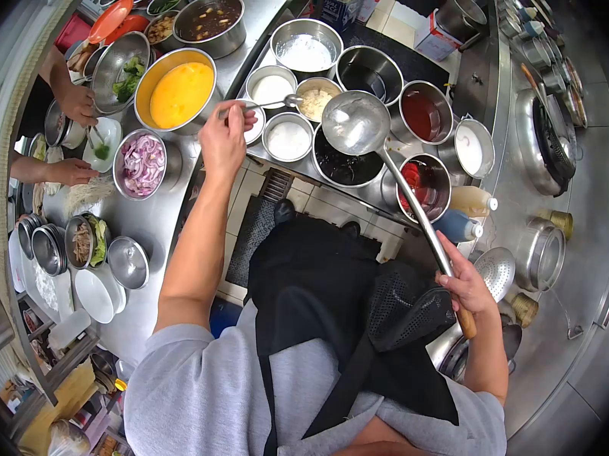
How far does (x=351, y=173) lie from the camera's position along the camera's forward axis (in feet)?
1.90

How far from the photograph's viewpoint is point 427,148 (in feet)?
2.05

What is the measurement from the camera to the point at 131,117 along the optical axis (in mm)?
435

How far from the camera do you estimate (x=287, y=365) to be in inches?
7.68

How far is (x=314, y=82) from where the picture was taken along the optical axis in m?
0.56

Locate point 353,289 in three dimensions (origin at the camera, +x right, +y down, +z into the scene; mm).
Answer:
(73, 92, 336)

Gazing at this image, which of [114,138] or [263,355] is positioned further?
[114,138]

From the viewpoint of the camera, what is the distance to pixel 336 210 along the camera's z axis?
1.40 m

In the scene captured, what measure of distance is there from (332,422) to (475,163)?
2.499 ft

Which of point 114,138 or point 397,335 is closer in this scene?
point 397,335

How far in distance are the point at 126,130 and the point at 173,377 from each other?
23.87 inches

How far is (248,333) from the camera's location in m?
0.23

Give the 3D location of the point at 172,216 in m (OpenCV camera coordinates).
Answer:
(-0.337, -0.030, 0.529)

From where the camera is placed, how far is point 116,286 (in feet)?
1.73

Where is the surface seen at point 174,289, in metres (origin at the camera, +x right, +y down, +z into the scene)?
(-0.191, 0.090, 0.296)

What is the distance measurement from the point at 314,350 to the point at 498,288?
3.004ft

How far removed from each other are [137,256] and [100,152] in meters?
0.33

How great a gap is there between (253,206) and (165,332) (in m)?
1.20

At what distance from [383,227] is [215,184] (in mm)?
1267

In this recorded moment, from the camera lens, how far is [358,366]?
0.19 meters
